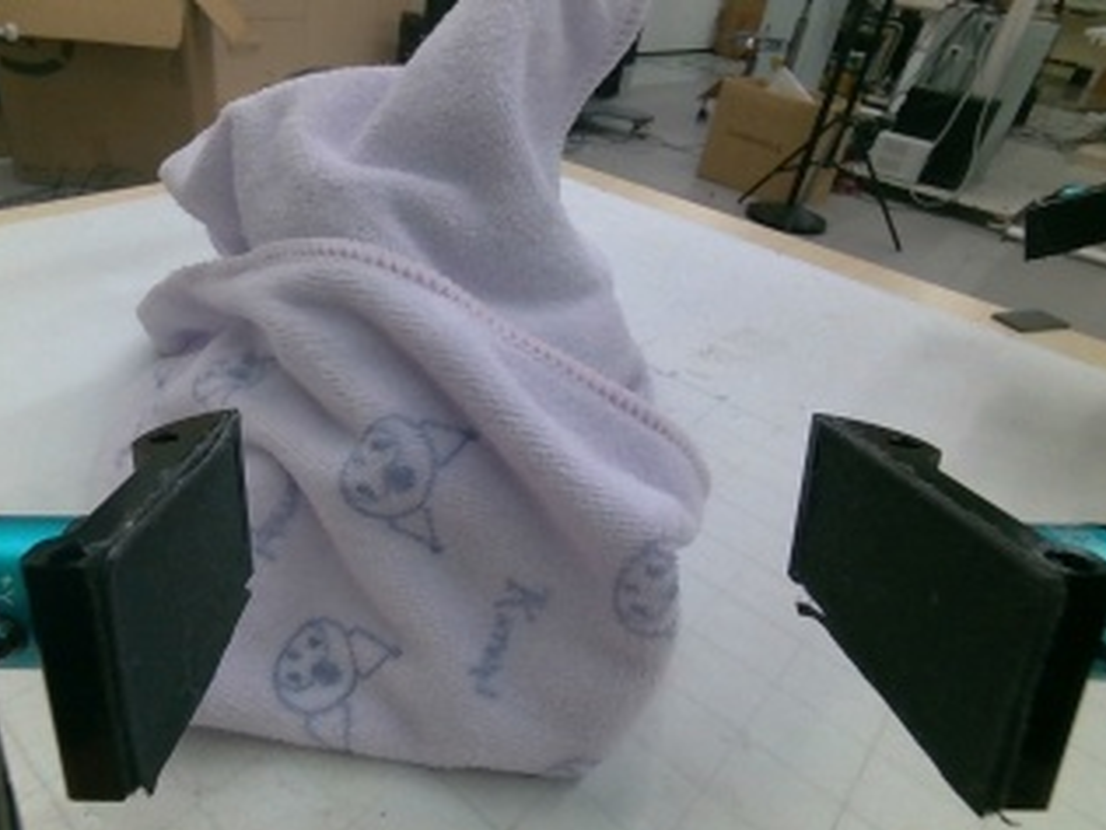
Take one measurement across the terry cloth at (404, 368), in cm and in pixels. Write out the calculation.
True size ≈ 16.7 cm
Endpoints: (365, 71), (458, 766)
Apparent size = sqrt((458 - 365)^2 + (766 - 71)^2) = 701 px
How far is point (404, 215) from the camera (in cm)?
16.9
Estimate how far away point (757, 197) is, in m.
2.680
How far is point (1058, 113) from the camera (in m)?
4.215
